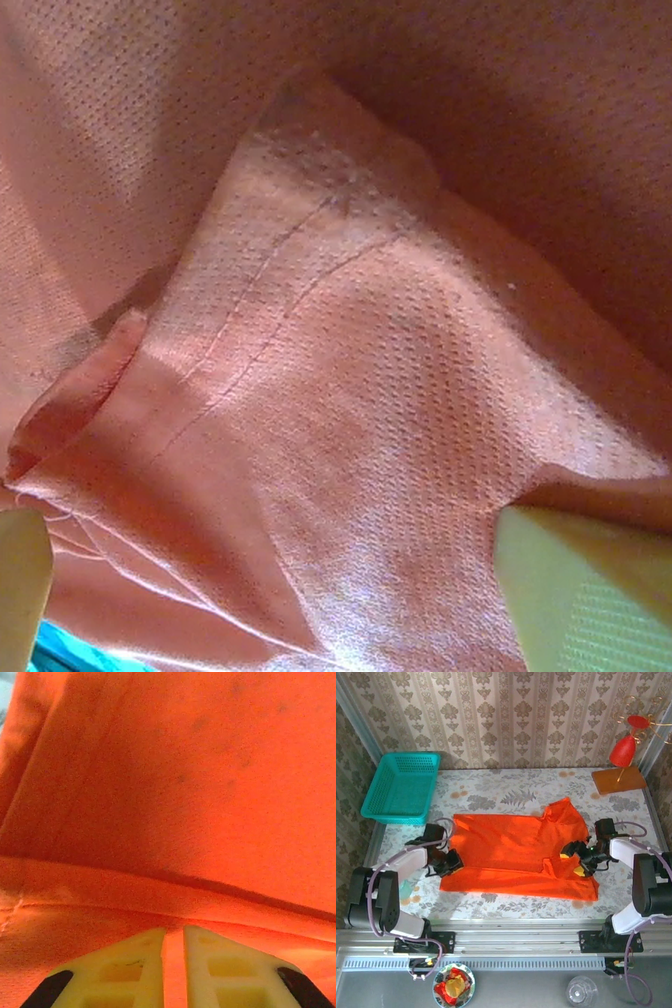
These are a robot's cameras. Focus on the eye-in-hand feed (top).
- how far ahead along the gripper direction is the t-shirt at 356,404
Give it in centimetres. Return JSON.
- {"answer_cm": 0.7}
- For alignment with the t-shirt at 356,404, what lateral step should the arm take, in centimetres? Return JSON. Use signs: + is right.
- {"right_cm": 1.2}
